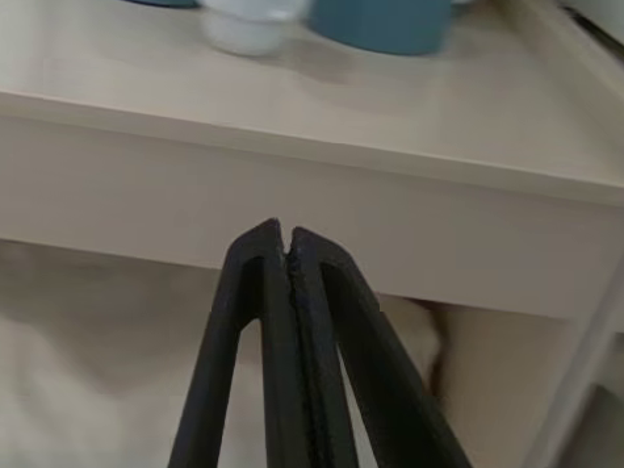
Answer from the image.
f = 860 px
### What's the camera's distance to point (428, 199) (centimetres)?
55.1

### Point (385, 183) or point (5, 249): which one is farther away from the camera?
point (5, 249)

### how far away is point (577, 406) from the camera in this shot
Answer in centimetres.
64.3

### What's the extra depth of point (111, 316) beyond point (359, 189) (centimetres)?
24.2

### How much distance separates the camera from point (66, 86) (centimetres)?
52.5

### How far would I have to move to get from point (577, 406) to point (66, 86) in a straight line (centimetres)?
41.9

